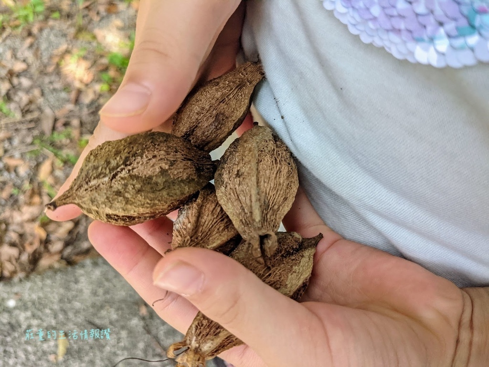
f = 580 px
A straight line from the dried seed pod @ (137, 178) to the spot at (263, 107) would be 5.5 cm long.
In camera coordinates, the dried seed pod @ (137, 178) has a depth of 16.9 cm.
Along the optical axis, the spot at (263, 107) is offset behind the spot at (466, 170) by 3.6 cm.
